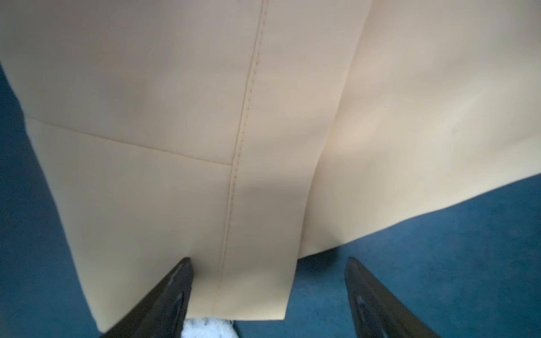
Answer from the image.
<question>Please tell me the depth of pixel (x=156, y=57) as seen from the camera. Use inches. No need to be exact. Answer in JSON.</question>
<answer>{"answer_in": 3}</answer>
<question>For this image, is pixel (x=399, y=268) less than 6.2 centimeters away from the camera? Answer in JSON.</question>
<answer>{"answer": false}</answer>
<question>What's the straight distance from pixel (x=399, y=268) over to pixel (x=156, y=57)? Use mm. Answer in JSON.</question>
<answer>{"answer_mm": 156}</answer>
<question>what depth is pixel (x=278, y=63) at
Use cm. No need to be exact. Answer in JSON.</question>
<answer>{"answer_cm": 8}</answer>
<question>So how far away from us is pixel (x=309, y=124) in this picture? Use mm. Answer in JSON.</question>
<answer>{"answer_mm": 86}</answer>
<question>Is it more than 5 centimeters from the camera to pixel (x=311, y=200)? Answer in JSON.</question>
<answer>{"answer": true}</answer>
